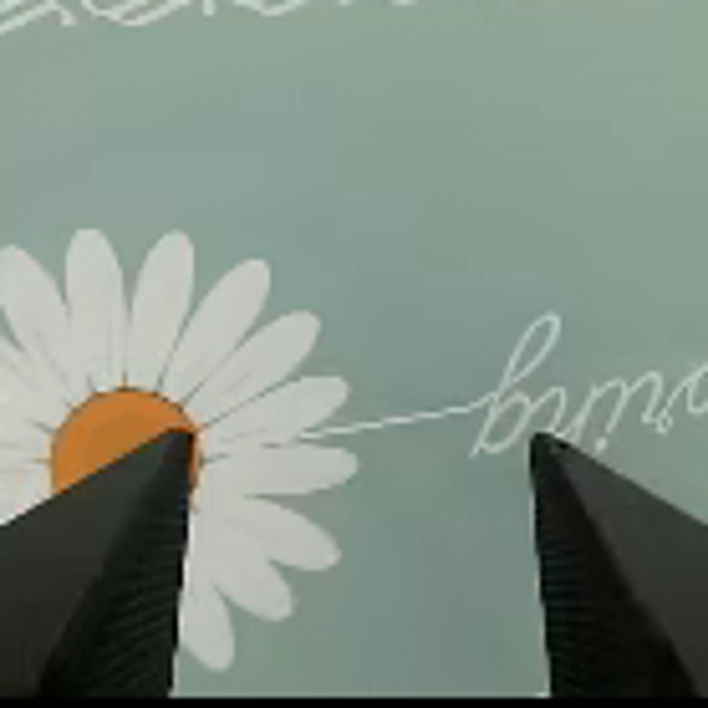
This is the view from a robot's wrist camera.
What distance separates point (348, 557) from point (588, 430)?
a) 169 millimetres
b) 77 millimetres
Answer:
b)
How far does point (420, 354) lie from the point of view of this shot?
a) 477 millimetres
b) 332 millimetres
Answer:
b)
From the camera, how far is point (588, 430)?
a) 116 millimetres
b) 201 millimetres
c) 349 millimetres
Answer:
c)
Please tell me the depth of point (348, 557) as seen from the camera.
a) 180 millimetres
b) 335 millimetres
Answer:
b)
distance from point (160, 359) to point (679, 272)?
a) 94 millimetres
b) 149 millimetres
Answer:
b)
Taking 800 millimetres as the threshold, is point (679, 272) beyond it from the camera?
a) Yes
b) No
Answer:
b)
